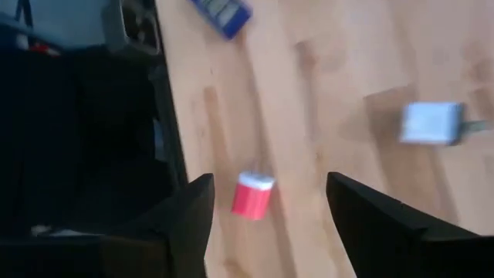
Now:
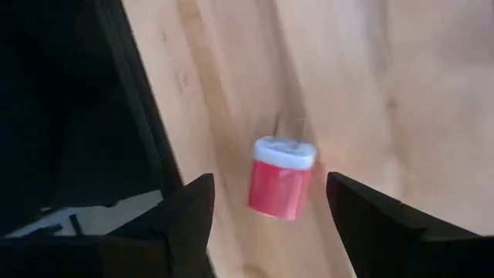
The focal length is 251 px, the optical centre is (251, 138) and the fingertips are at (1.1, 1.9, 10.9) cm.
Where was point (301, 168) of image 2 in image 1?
[266, 189]
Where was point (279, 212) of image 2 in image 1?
[251, 215]
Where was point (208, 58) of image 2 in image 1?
[218, 122]
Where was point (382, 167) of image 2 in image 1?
[312, 196]
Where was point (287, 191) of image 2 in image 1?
[256, 202]
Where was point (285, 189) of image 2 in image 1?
[255, 201]
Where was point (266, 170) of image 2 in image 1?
[244, 189]
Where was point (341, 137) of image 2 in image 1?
[290, 174]
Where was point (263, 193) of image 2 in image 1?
[242, 203]
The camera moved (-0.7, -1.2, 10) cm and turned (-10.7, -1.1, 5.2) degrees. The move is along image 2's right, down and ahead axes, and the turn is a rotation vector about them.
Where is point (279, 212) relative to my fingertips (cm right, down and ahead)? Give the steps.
Match in image 1: (251, 215)
Lens distortion: small
Corrected for the turn = (251, 215) rotated by (10.7, 1.1, -5.2) degrees = (260, 166)
Shift in y = 166 - 212 = -46 px
Pixels from centre = 166 - 138 = 28 px
Depth = (focal length · move down - pixels from centre · move ahead) / shift = (251 · (-1.2) - 28 · 10) / (-46) = (-301.2 - 280) / (-46) = -581.2 / (-46) = 12.6 cm
Right of the camera = (x - centre x) · depth / focal length = (279 - 251) · 12.6 / 251 = 1.4 cm
Down from the camera = (y - centre y) · depth / focal length = (212 - 138) · 12.6 / 251 = 3.7 cm
Offset = (right, down, depth) - fingertips = (1.4, 3.7, 12.6) - (1.1, 1.9, 10.9) = (0.3, 1.8, 1.7) cm
Between the fingers? no
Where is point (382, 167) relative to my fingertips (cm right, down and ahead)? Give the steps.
Match in image 1: (312, 196)
Lens distortion: small
Corrected for the turn = (312, 196) rotated by (10.7, 1.1, -5.2) degrees = (318, 143)
Shift in x = 318 - 382 = -64 px
Pixels from centre = 318 - 251 = 67 px
Depth = (focal length · move right - pixels from centre · move ahead) / shift = (251 · (-0.7) - 67 · 10) / (-64) = (-175.7 - 670) / (-64) = -845.7 / (-64) = 13.2 cm
Right of the camera = (x - centre x) · depth / focal length = (382 - 251) · 13.2 / 251 = 6.9 cm
Down from the camera = (y - centre y) · depth / focal length = (167 - 138) · 13.2 / 251 = 1.5 cm
Offset = (right, down, depth) - fingertips = (6.9, 1.5, 13.2) - (1.1, 1.9, 10.9) = (5.8, -0.4, 2.3) cm
Between the fingers? no
